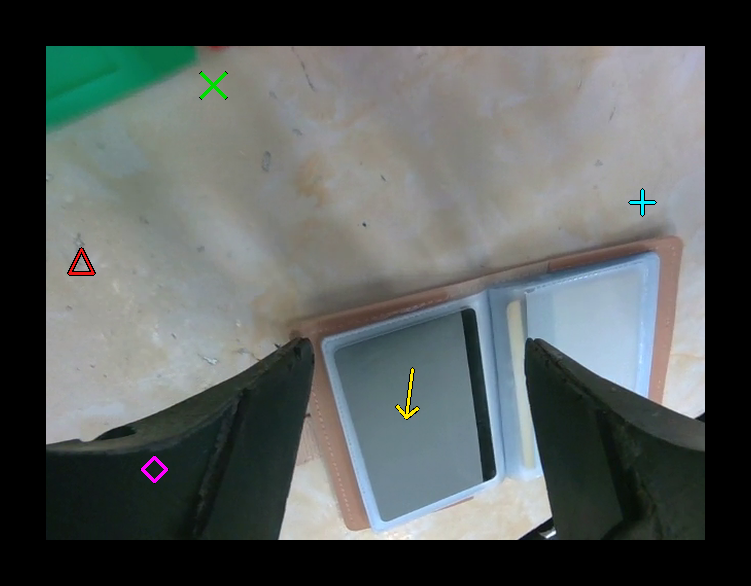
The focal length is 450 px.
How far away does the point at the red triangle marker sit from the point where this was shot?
14.3 centimeters.
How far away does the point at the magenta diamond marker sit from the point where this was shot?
6.3 centimeters.
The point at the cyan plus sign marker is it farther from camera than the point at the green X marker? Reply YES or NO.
YES.
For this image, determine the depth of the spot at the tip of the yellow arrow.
17.3 centimeters.
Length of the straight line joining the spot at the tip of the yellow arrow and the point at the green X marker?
12.9 centimeters.
